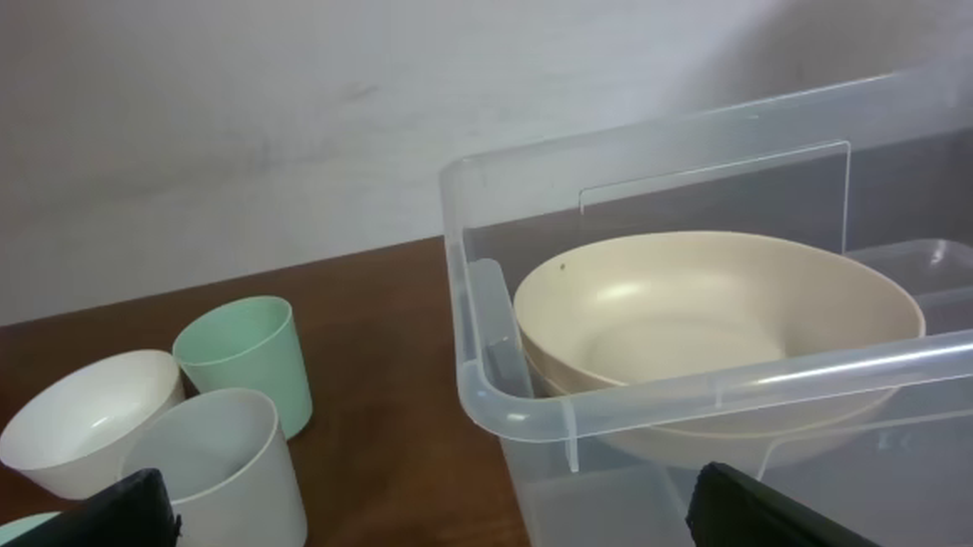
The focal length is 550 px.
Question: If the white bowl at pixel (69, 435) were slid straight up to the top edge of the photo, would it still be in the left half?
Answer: yes

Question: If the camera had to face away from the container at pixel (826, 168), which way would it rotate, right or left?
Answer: left

